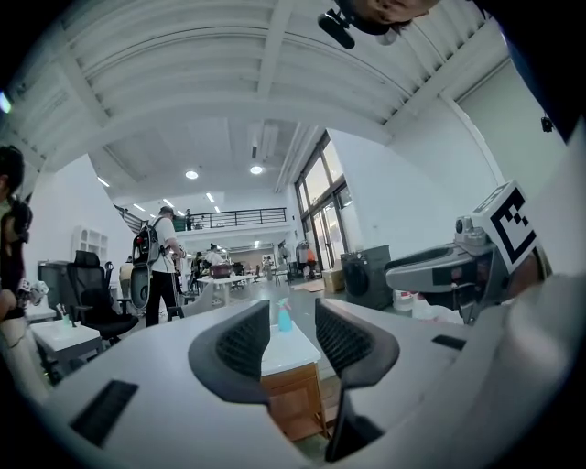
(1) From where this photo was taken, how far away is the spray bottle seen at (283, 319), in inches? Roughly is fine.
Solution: approximately 32 inches
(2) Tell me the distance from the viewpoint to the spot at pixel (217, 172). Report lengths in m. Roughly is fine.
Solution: approximately 6.39 metres
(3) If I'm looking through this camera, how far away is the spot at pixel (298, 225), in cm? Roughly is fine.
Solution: approximately 675 centimetres
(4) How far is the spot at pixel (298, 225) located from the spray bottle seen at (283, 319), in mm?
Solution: approximately 6022 millimetres
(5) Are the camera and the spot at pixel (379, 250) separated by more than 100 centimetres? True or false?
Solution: true
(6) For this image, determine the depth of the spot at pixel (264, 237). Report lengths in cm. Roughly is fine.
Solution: approximately 746 centimetres
